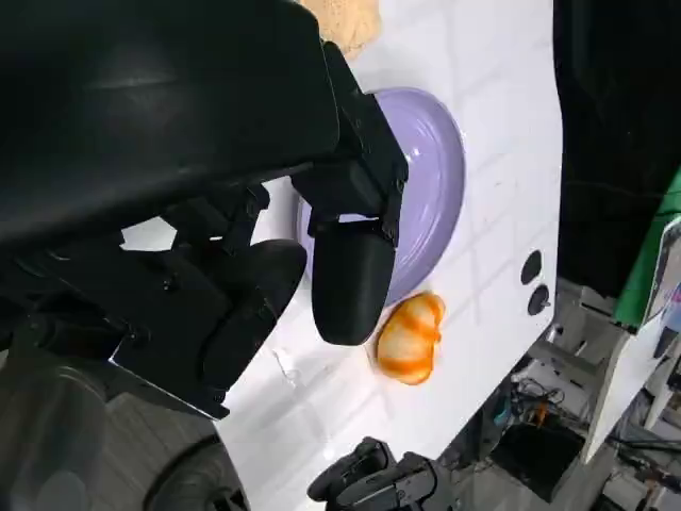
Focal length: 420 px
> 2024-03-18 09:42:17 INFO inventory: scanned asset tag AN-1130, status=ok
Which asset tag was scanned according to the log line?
AN-1130
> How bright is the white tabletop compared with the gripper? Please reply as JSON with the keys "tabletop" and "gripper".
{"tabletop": "bright", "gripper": "dark"}
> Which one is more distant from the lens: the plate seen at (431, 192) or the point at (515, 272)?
The point at (515, 272), I'd say.
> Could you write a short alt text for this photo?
A black robotic gripper hovers over a white table holding a round dish and a few small objects.
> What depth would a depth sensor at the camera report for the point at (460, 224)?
Roughly 48.9 centimetres.
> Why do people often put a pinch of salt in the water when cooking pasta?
Salting the water seasons the pasta as it cooks.
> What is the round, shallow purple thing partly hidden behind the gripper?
A purple plate
